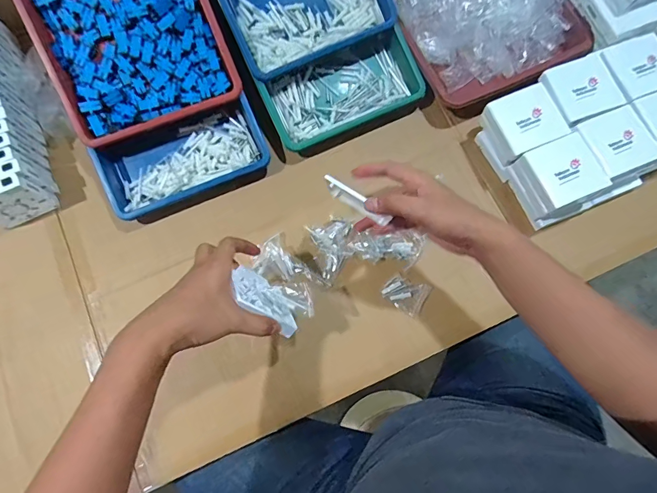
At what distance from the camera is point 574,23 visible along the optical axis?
0.593m

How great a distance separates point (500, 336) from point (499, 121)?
0.301 m

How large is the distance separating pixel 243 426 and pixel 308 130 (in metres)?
0.434

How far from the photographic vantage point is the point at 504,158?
57.8cm

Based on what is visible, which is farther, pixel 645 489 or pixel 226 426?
pixel 226 426

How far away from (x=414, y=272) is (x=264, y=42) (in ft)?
1.326

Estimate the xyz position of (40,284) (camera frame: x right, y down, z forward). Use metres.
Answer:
(-0.420, 0.056, 0.585)

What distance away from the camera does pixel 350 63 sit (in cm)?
62.9

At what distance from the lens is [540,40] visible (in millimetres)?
620

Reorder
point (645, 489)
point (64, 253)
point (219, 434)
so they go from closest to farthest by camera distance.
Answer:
point (645, 489)
point (219, 434)
point (64, 253)

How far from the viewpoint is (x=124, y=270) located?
0.586m

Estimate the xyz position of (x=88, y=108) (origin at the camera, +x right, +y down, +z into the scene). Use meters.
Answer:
(-0.335, -0.193, 0.559)

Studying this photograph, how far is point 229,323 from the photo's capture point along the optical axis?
1.268 feet

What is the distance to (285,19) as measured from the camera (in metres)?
0.596

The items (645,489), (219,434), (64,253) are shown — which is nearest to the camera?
(645,489)

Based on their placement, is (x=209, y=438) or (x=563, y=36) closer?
(x=209, y=438)

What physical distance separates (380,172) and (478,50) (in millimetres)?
315

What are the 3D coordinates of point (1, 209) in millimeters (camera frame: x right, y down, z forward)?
(-451, -51, 553)

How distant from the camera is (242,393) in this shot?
55.0 cm

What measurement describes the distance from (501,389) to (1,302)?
0.705 m

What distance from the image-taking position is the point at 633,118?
1.757 ft

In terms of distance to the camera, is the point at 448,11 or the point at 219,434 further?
the point at 448,11

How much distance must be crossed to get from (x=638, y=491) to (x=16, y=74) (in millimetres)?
861
